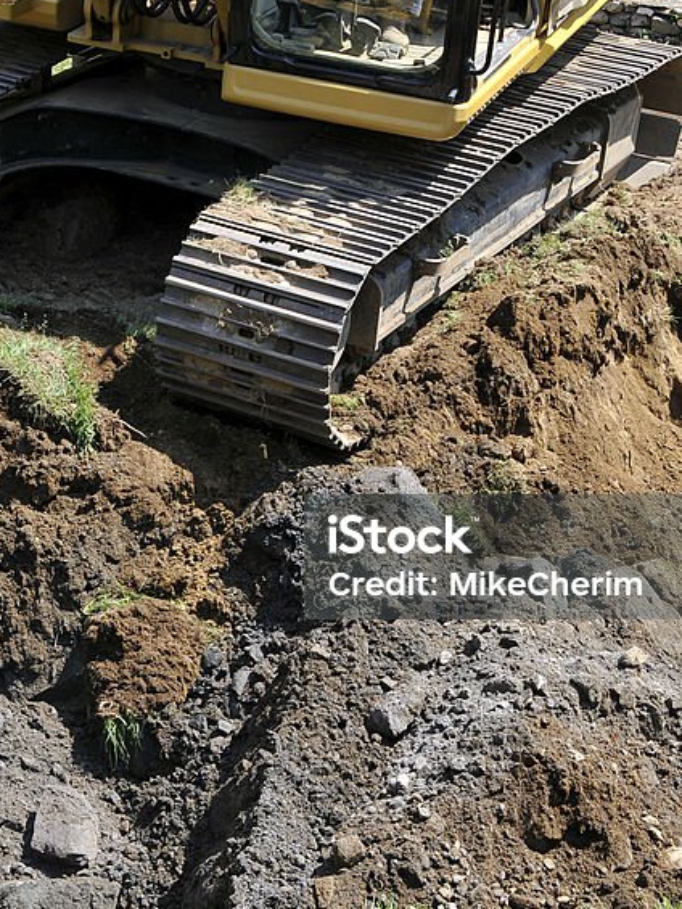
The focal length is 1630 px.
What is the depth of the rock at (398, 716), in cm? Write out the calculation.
Edges: (416, 690), (380, 738)
Actual size ≈ 18.2 cm
Size in the image = √((416 − 380)² + (738 − 690)²) = 60 px
Distance = focal length × actual size ÷ size in the image = 1630 × 18.2 ÷ 60 = 494.4 cm
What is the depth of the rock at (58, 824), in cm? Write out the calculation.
Edges: (62, 788), (62, 868)
Actual size ≈ 24.0 cm
Size in the image = 868 − 788 = 80 px
Distance = focal length × actual size ÷ size in the image = 1630 × 24.0 ÷ 80 = 489.0 cm
